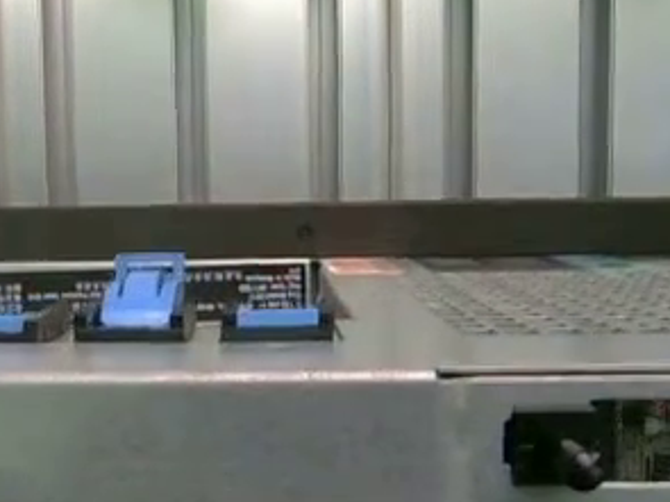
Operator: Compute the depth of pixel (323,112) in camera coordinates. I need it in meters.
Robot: 0.270
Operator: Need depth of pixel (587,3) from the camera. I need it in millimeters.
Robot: 275
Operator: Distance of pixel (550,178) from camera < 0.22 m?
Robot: No.
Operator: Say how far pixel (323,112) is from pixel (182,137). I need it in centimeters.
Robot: 4.3
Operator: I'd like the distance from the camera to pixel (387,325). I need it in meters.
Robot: 0.137
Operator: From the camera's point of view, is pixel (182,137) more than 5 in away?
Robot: Yes.
